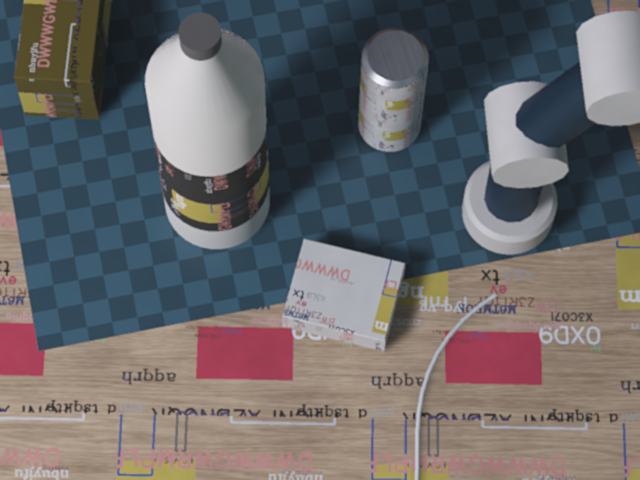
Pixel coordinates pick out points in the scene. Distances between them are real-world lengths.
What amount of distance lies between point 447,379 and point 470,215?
0.136m

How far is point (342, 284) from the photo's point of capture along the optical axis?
5.587 ft

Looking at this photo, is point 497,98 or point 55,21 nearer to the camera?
point 497,98

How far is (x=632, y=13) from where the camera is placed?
58.74 inches

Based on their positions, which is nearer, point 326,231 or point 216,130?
point 216,130

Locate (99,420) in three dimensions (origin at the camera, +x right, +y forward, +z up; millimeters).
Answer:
(-178, 1689, -146)

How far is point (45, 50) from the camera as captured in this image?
172.5 cm

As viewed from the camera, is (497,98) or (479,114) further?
(479,114)

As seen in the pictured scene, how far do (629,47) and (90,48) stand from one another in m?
0.477

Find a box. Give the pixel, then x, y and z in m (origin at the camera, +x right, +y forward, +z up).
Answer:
(343, 295), at (0.019, 1.700, -0.045)

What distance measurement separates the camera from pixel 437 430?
168.8cm

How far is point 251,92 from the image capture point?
152.6 cm

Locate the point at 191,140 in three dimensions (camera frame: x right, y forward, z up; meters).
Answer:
(-0.094, 1.539, 0.073)

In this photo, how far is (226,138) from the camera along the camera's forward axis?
5.053 ft

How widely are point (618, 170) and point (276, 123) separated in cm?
29.3

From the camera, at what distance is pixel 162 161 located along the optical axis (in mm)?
1621

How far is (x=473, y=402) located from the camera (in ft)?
5.566

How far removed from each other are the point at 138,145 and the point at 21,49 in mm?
130
